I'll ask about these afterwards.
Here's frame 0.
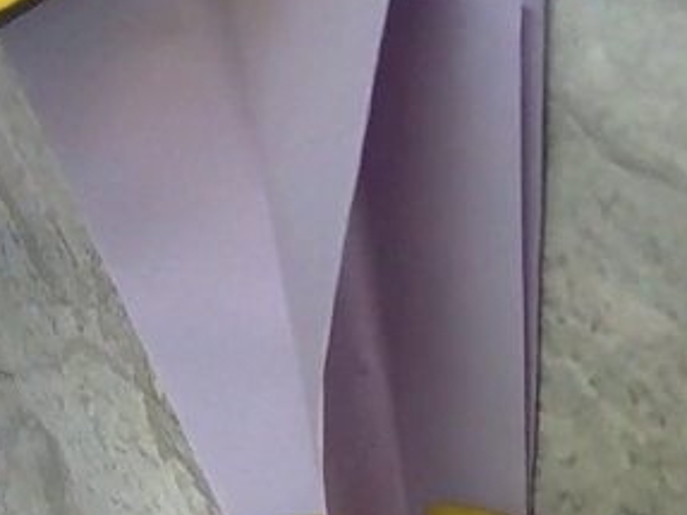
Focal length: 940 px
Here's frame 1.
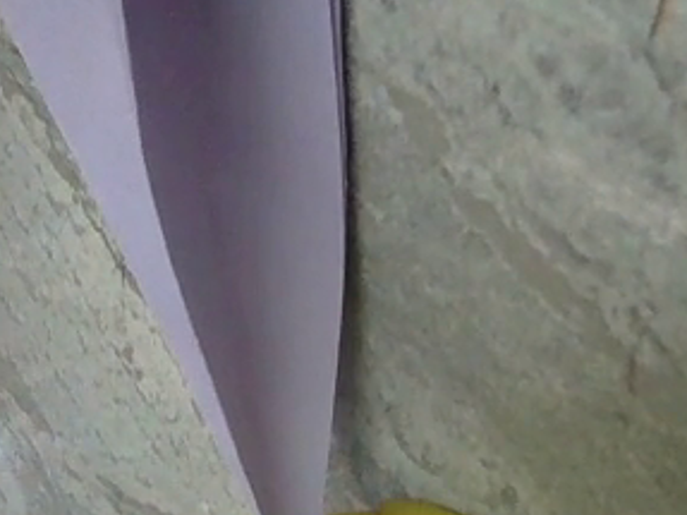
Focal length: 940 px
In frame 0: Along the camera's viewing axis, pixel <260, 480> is 122 mm out.
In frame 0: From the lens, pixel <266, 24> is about 100 mm away.
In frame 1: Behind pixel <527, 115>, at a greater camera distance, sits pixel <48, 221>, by 67 mm.
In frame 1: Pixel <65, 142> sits 128 mm from the camera.
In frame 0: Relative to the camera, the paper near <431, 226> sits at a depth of 89 mm.
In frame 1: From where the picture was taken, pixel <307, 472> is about 100 mm away.
